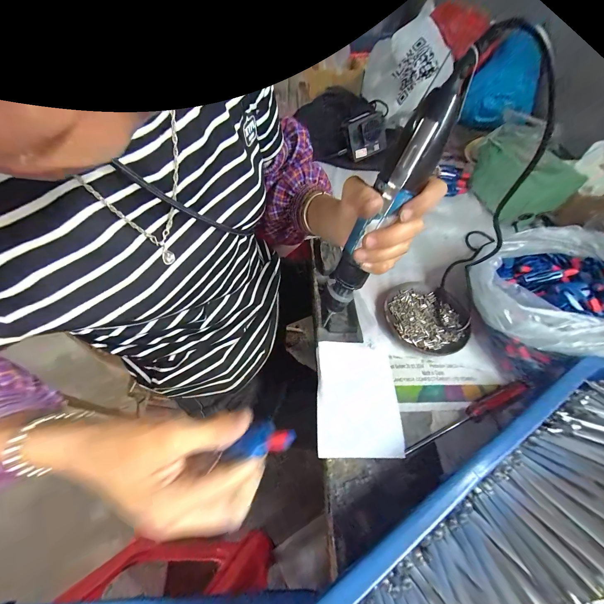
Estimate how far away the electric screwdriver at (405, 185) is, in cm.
24.1
